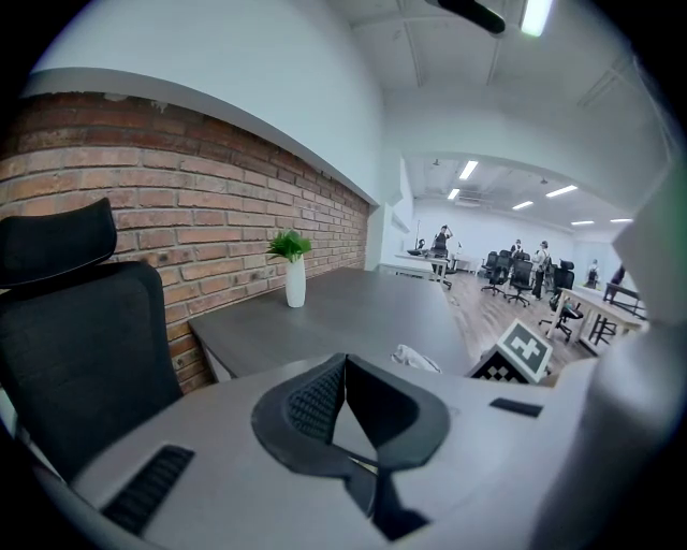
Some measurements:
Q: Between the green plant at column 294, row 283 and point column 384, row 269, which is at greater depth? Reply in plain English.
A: Comparing the green plant at column 294, row 283 with point column 384, row 269, the object at greater depth is point column 384, row 269.
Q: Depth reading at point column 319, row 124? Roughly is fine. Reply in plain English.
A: From the viewpoint of this photo, point column 319, row 124 is 25 inches away.
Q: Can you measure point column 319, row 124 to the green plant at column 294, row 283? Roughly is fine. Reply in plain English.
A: Measured in 3D, the distance from point column 319, row 124 to the green plant at column 294, row 283 is 31 inches.
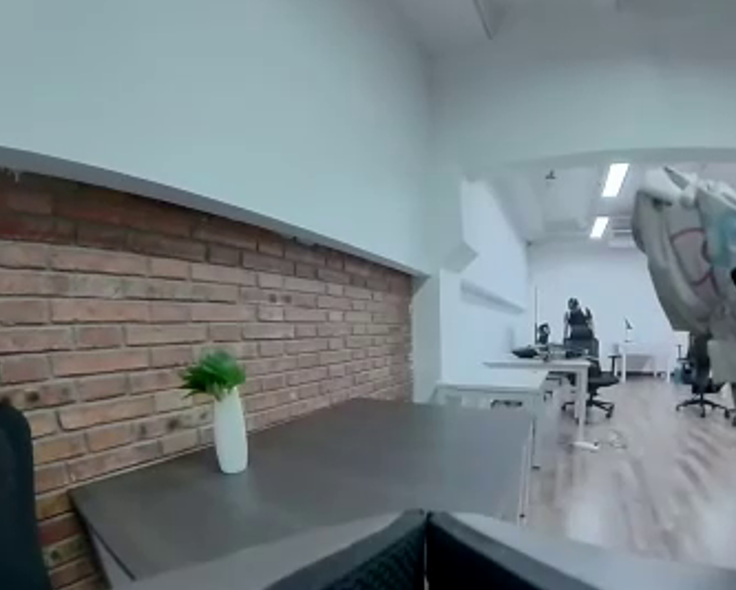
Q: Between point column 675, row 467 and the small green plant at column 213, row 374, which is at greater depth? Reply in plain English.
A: Comparing point column 675, row 467 with the small green plant at column 213, row 374, the object at greater depth is point column 675, row 467.
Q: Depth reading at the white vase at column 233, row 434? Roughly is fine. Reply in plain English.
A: From the viewpoint of this photo, the white vase at column 233, row 434 is 28 inches away.
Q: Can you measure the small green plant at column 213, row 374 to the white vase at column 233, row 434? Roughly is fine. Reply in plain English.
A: Measured in 3D, the distance from the small green plant at column 213, row 374 to the white vase at column 233, row 434 is 6 inches.
